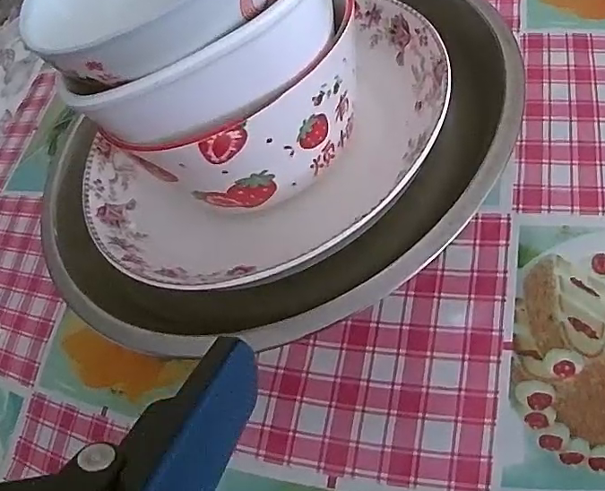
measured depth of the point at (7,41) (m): 0.528
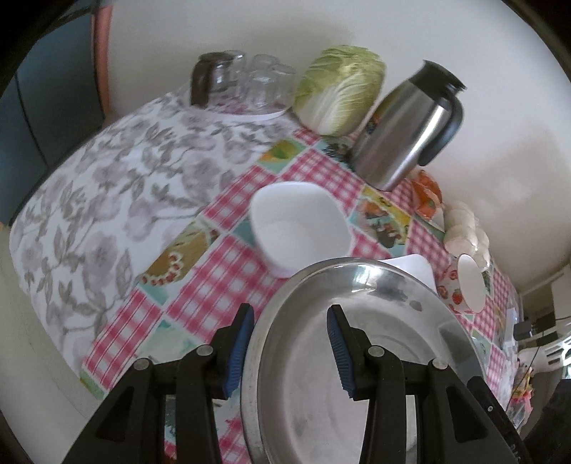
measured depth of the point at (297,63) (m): 0.397
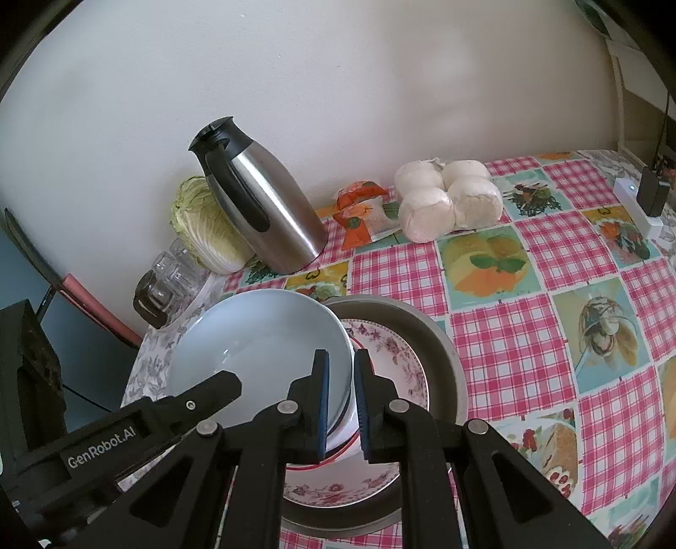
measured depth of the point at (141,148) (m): 0.427
